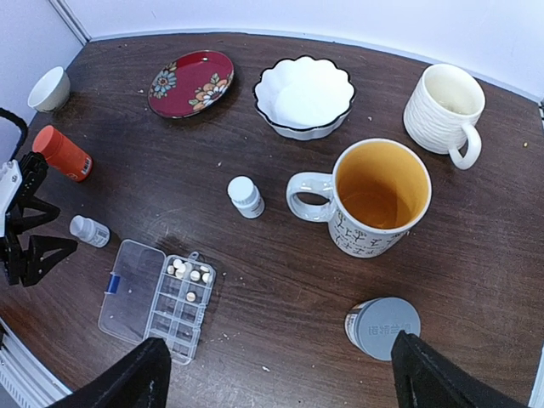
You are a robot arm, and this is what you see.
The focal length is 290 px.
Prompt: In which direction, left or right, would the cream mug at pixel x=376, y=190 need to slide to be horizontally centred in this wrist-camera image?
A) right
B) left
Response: B) left

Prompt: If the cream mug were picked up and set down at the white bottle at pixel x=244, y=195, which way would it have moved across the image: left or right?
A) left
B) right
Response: A) left

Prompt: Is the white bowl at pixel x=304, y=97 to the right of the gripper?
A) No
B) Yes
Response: B) Yes

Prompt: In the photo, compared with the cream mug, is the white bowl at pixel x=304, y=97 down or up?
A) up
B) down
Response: A) up

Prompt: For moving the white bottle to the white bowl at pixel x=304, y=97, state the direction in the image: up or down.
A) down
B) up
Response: B) up

